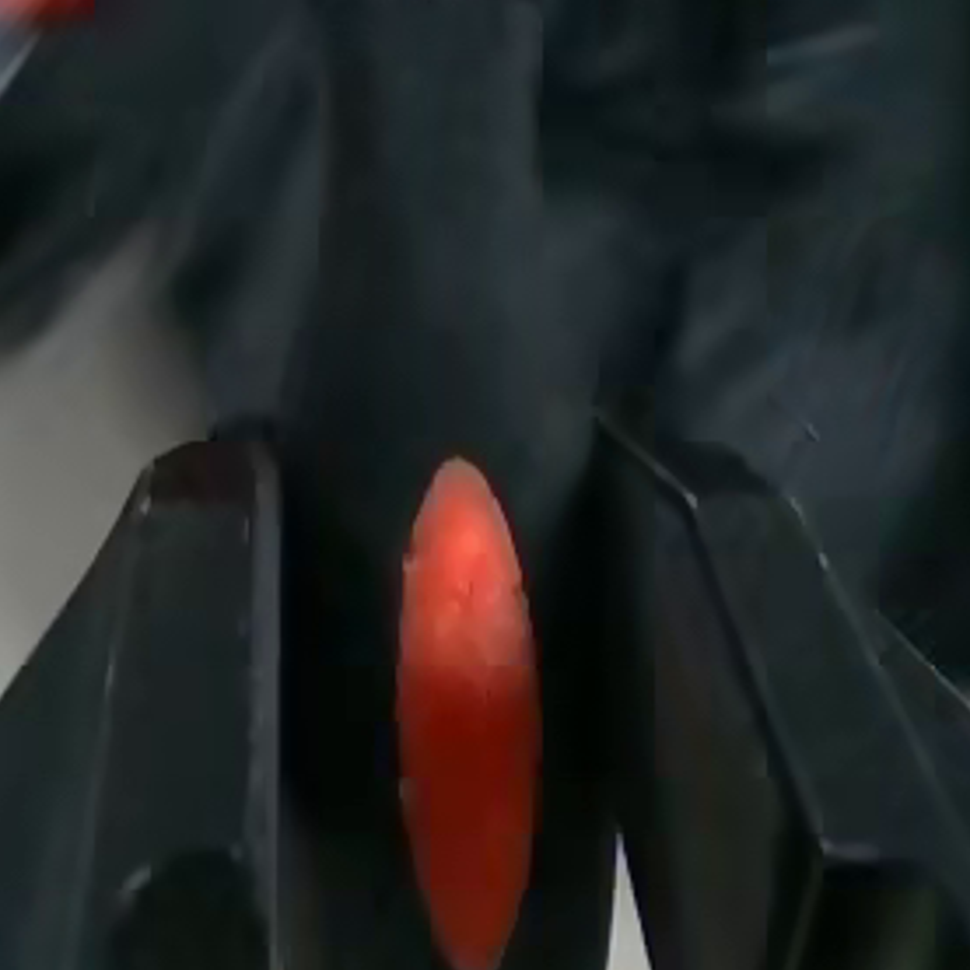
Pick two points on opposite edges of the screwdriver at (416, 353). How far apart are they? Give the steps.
Real size ≈ 1.7 cm
Opposite edges: (298, 354), (575, 352)
Apparent size = √((575 - 298)² + (354 - 352)²) = 277 px
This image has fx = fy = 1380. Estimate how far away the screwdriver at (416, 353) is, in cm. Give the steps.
Depth = focal length × real size / apparent size = 1380 × 1.7 / 277 = 8.5 cm
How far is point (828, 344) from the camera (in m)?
0.188
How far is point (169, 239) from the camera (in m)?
0.178
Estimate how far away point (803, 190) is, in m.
0.194
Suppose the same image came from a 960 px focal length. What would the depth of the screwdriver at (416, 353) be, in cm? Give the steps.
Depth = focal length × real size / apparent size = 960 × 1.7 / 277 = 5.9 cm
